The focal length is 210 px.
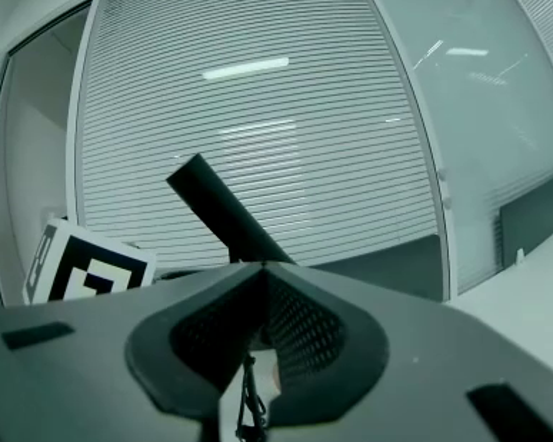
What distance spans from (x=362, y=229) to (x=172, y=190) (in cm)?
58.1

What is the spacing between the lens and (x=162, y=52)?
1.832 feet

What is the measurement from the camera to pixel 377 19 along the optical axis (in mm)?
522

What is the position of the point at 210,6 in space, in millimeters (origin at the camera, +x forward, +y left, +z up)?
(530, 254, 785)

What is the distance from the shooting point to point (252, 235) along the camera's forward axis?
0.232m

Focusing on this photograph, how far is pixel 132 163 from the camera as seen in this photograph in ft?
2.007

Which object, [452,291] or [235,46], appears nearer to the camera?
[235,46]

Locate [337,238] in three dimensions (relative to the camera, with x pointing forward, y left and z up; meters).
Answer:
(0.629, -0.177, -0.053)

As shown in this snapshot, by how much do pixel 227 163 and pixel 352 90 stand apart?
1.492 feet

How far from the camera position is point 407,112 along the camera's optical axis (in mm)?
575

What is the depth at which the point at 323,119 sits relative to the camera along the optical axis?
0.588 metres

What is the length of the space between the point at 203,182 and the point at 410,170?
64.1cm

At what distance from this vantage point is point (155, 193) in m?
0.622

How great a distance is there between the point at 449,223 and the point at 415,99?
412mm

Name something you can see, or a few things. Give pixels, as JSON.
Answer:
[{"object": "thin cable", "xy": [245, 419]}]

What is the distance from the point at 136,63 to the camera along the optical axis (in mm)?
564
